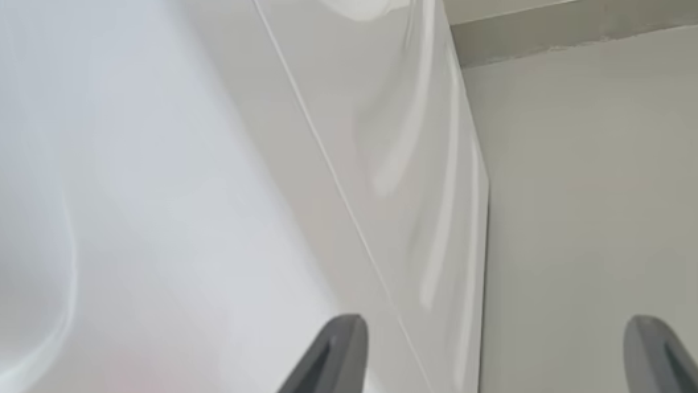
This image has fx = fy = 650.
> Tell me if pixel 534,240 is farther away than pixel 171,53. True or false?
true
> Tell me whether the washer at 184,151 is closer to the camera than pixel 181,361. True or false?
true
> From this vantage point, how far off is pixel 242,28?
237 mm
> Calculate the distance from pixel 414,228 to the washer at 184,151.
194 mm
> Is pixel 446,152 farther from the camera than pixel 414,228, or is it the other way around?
pixel 446,152
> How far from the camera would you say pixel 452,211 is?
497 mm
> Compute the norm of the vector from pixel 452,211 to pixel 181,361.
248 mm
